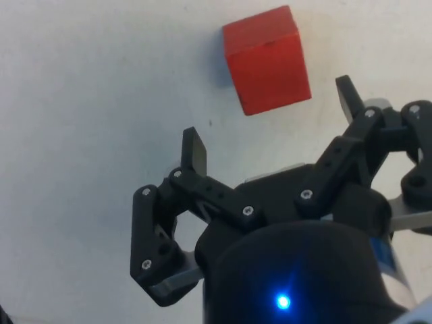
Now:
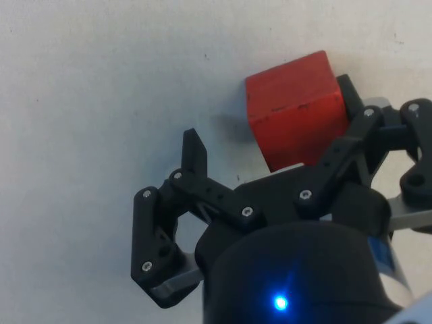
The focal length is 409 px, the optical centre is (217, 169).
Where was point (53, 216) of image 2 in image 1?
[46, 157]
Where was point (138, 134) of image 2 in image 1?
[125, 79]
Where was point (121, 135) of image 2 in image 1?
[110, 79]
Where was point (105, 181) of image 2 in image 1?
[94, 124]
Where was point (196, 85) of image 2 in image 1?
[176, 35]
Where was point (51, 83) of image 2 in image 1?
[51, 29]
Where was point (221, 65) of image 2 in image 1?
[198, 17]
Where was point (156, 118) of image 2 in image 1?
[141, 64]
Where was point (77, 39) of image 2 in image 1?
out of view
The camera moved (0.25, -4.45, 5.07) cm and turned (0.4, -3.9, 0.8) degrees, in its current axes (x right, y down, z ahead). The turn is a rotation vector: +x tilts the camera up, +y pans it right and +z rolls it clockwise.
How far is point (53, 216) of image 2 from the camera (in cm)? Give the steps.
In image 1: (46, 157)
Lens distortion: small
Without the rotation = (46, 157) rotated by (-0.4, 3.9, -0.8) degrees = (78, 162)
Shift in y = 162 − 216 = -54 px
Pixels from centre = 162 − 169 = -7 px
Depth = (focal length × move down − pixels from centre × move ahead) / shift = (409 × (-4.45) − (-7) × 5.07) / (-54) = (-1820.05 − (-35.49)) / (-54) = -1784.56 / (-54) = 33.0 cm
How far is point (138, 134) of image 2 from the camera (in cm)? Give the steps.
In image 1: (125, 79)
Lens distortion: small
Without the rotation = (125, 79) rotated by (-0.4, 3.9, -0.8) degrees = (153, 84)
Shift in y = 84 − 134 = -50 px
Pixels from centre = 84 − 169 = -85 px
Depth = (focal length × move down − pixels from centre × move ahead) / shift = (409 × (-4.45) − (-85) × 5.07) / (-50) = (-1820.05 − (-430.95)) / (-50) = -1389.1 / (-50) = 27.8 cm
